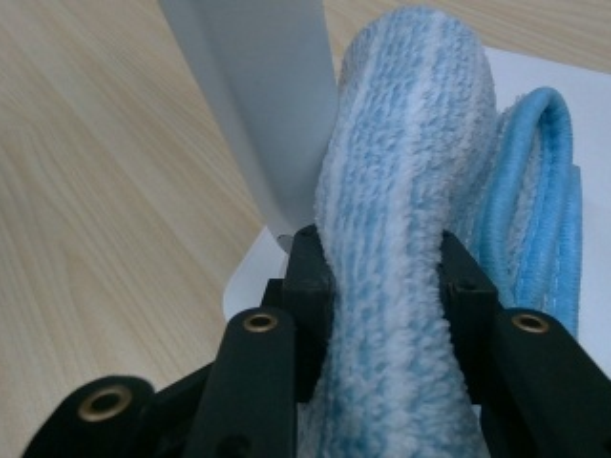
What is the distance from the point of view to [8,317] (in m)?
0.170

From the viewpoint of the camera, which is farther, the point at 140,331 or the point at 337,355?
the point at 140,331

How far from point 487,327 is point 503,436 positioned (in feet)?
0.056

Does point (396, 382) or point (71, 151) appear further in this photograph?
point (71, 151)

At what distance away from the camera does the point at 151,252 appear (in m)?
0.177

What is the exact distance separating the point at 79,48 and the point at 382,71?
26.0cm

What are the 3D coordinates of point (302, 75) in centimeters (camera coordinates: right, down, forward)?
(0.0, -3.0, 8.2)

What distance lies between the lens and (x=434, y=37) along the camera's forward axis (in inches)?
3.59

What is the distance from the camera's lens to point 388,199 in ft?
0.261

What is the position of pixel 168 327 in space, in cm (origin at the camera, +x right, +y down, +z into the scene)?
(-5.0, 3.6, 15.6)

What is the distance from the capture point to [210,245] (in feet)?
0.571

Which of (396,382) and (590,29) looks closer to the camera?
(396,382)

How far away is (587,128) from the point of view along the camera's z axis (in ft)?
0.577

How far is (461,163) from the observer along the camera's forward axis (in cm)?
8.7

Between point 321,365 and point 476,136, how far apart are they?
0.198 feet

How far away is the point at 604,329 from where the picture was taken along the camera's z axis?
0.425 feet

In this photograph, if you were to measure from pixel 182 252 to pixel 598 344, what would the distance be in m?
0.155

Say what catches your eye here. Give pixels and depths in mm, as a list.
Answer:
- folded blue cloth (398, 237): 77 mm
